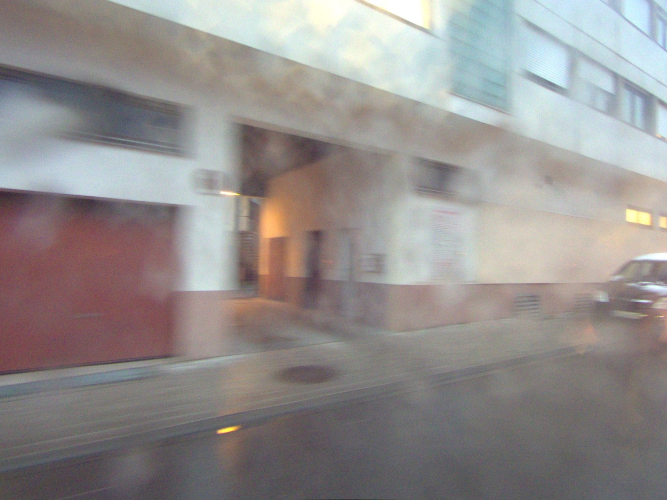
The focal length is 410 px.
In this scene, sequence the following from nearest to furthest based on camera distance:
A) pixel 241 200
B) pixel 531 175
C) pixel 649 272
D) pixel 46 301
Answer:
pixel 46 301
pixel 649 272
pixel 531 175
pixel 241 200

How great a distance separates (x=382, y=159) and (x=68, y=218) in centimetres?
559

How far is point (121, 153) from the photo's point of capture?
553cm

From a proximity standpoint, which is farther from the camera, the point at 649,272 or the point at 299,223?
the point at 299,223

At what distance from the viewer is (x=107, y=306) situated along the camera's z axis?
18.7 ft

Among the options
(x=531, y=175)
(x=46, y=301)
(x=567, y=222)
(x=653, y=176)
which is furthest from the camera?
(x=653, y=176)

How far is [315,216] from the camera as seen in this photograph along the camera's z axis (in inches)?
434

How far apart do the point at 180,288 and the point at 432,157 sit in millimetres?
5522

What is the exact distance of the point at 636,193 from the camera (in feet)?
45.5

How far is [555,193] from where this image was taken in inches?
438

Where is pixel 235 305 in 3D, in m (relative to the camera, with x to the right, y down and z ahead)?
(-2.67, 1.45, 11.37)

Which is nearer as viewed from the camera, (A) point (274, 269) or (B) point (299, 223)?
(B) point (299, 223)

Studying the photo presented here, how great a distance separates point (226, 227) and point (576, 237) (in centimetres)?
1022

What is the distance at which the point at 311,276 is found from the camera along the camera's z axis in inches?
455

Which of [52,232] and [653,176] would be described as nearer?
[52,232]

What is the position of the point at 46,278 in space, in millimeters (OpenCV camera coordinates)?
(-3600, 345, 5340)

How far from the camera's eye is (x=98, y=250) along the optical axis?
18.5ft

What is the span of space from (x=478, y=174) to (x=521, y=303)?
3.46 m

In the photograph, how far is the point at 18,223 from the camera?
17.1ft

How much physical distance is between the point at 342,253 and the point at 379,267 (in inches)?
72.6

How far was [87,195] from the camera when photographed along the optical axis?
5.42 metres

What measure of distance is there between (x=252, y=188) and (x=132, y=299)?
8.25 meters

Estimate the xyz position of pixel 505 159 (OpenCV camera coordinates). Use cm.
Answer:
(422, -213, 991)
